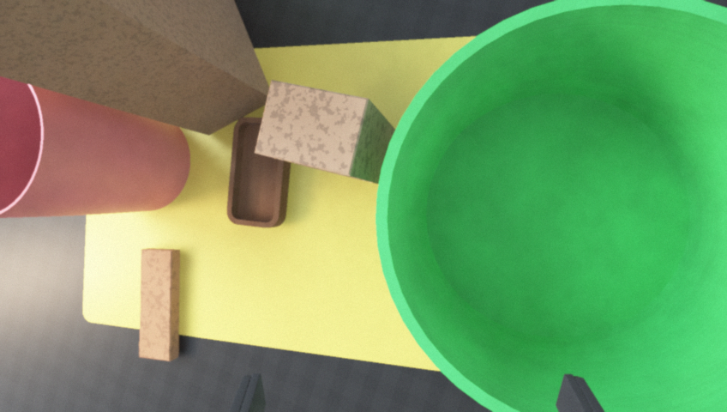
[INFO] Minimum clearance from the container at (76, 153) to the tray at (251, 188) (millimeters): 40mm
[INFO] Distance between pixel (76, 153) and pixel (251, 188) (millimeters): 103mm
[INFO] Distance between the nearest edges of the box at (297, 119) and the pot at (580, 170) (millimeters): 15mm
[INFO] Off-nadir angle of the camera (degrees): 14 deg
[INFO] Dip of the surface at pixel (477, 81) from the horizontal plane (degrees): 85 deg
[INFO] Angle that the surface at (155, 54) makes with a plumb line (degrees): 0 deg
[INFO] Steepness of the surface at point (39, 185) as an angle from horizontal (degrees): 90 deg
